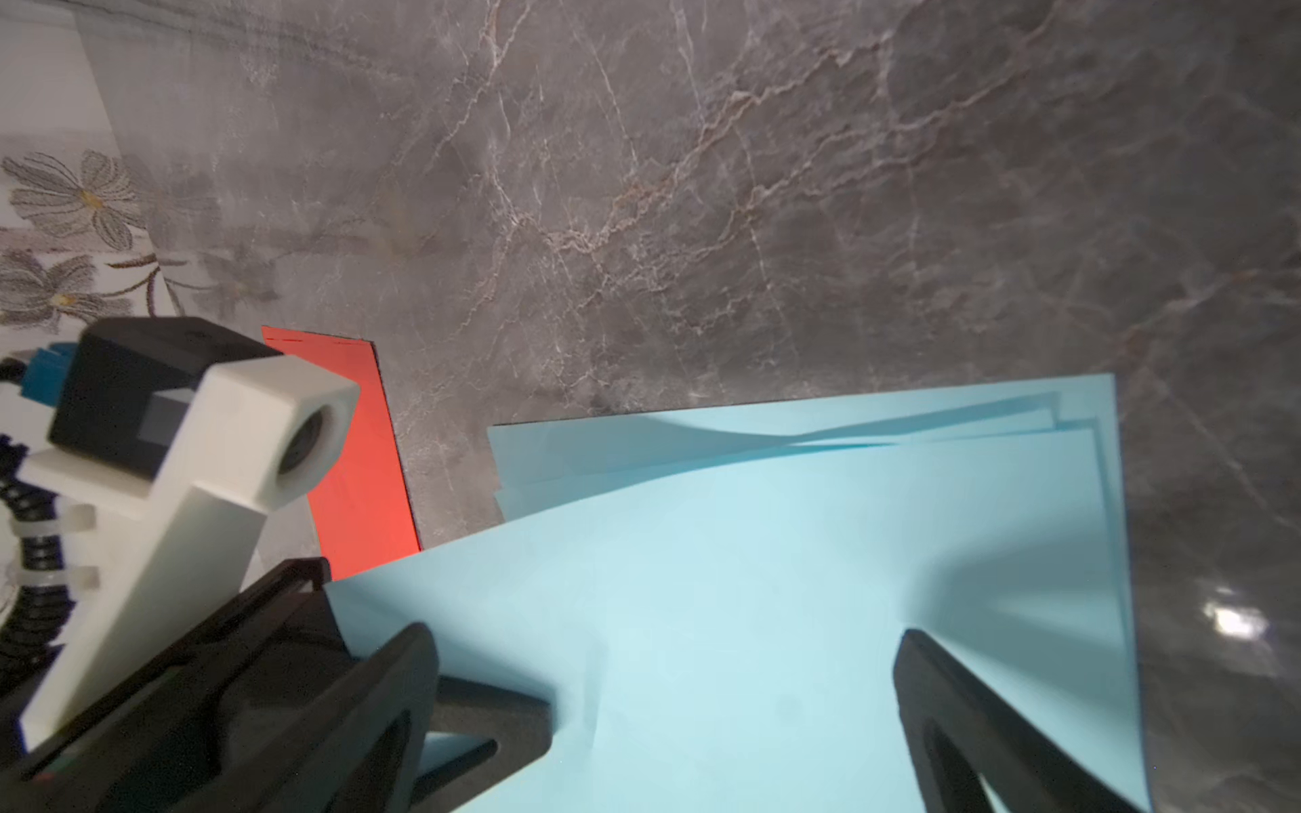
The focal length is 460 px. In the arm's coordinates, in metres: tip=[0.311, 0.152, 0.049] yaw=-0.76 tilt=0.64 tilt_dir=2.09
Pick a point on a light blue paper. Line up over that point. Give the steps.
Light blue paper: pixel (702, 628)
Going straight down, the gripper lands at: (744, 560)
Offset right in the picture ≈ -0.009 m
Offset up in the picture ≈ -0.022 m
Picture right, in the arm's axes = (cos(yaw), sin(yaw)) = (cos(-0.76), sin(-0.76)) = (0.725, -0.689)
Picture up, in the arm's axes = (-sin(yaw), cos(yaw)) = (0.689, 0.725)
Move = offset right × picture right + offset up × picture up = -0.009 × (0.725, -0.689) + (-0.022) × (0.689, 0.725) = (-0.022, -0.010) m
Target = tip + move = (0.311, 0.152) + (-0.022, -0.010) = (0.289, 0.142) m
Distance to move = √((-0.022)² + (-0.010)²) = 0.024 m
Lined up to begin with (within 0.02 m)? 0.024 ≥ 0.02, so no
